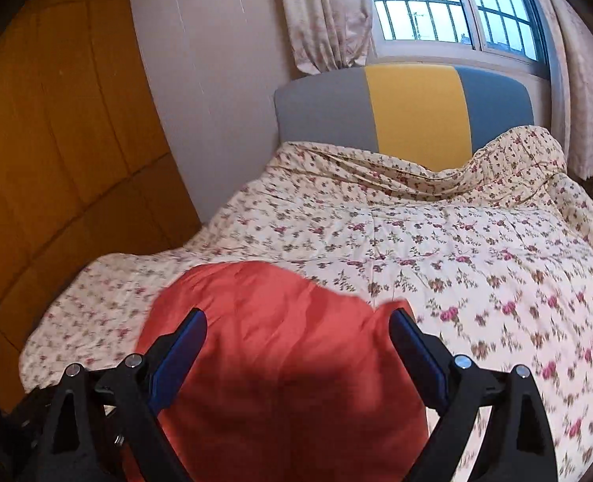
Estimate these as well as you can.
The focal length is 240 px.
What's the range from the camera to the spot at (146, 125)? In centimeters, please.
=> 123
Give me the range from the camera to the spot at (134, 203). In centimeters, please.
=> 120
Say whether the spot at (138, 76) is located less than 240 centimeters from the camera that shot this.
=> yes
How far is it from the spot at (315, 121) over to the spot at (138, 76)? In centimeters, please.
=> 130
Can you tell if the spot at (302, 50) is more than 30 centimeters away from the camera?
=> yes
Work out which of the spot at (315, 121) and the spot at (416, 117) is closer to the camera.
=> spot at (416, 117)
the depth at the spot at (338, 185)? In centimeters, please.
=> 89
